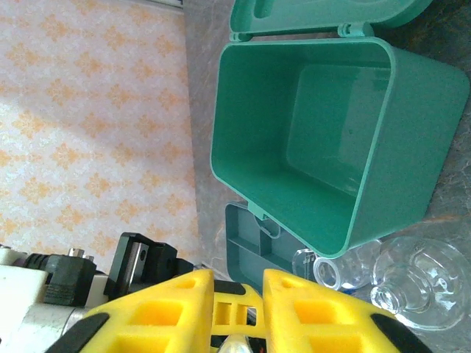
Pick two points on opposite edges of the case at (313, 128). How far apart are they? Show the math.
Real span ≈ 24.2 cm
Endpoints: (213, 128), (455, 128)
Span in the image = 455 − 213 = 242 px
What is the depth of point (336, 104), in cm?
34.5
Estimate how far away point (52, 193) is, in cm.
63.1
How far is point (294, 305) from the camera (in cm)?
6.8
